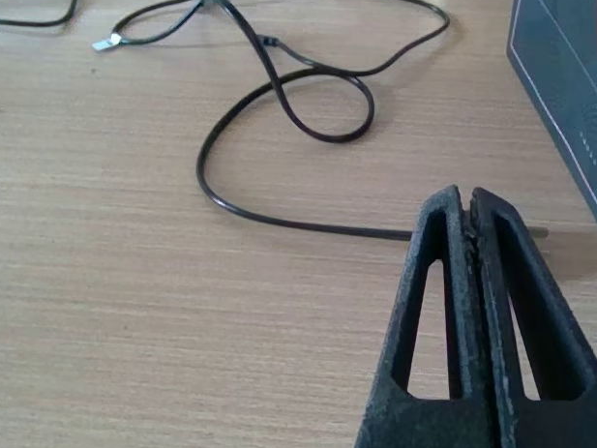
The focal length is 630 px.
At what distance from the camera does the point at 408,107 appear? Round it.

Roughly 0.38 m

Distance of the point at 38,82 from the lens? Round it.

Roughly 0.44 m

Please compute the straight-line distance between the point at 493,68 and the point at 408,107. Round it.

Roughly 0.07 m

